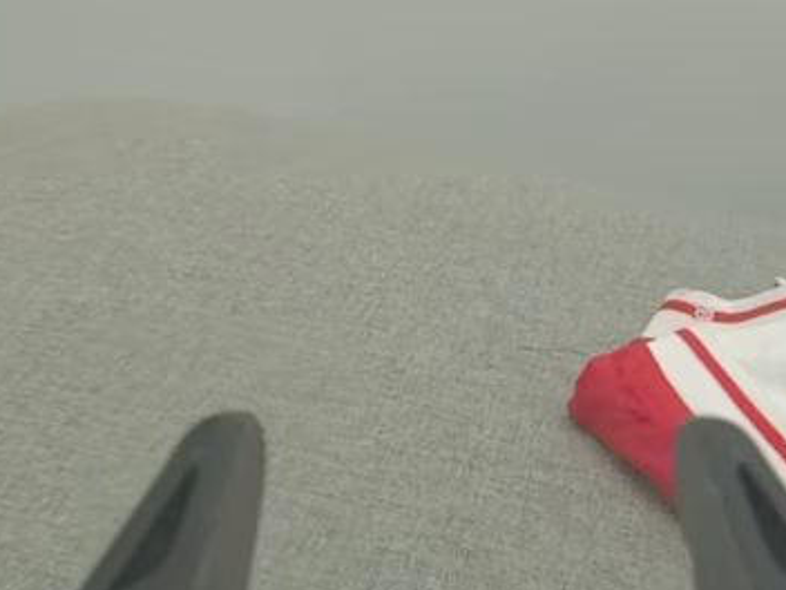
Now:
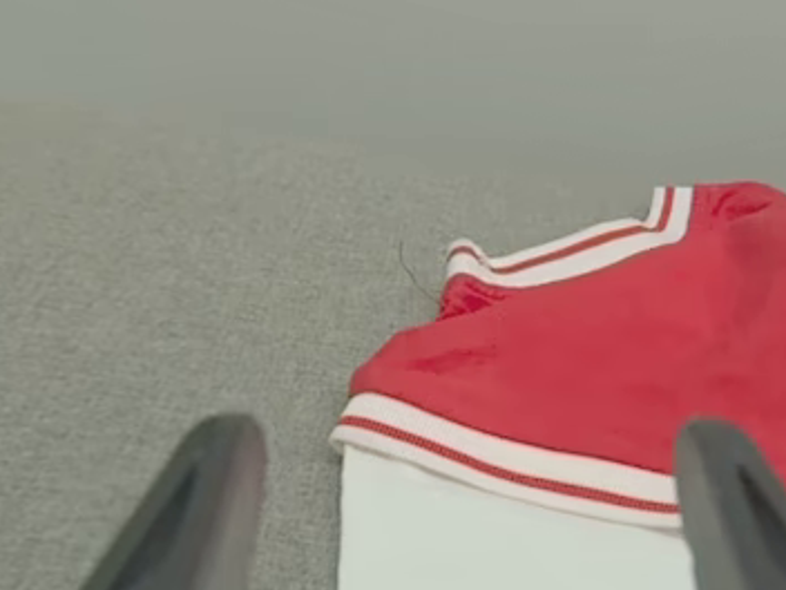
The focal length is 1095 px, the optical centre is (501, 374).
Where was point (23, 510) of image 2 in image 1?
[370, 520]
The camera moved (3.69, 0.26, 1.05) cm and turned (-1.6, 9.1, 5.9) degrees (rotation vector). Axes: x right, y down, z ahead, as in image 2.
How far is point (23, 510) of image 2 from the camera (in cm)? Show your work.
Match in image 1: (370, 520)
Lens distortion: small
Without the rotation = (370, 520) rotated by (1.6, -9.1, -5.9) degrees = (205, 515)
Shift in x = 205 - 23 = 182 px
Pixels from centre = 205 - 501 = -296 px
Depth = (focal length * move right - pixels from centre * move ahead) / shift = (1095 * 3.69 - (-296) * 1.05) / 182 = (4040.55 - (-310.8)) / 182 = 4351.35 / 182 = 23.9 cm
